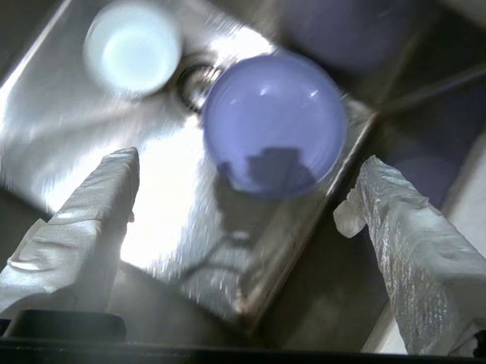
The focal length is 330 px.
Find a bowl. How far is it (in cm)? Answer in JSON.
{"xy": [131, 47], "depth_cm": 42.2}
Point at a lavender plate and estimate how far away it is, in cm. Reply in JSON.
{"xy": [273, 111], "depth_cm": 46.6}
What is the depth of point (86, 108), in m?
0.455
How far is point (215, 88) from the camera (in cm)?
45.2
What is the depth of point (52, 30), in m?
0.454
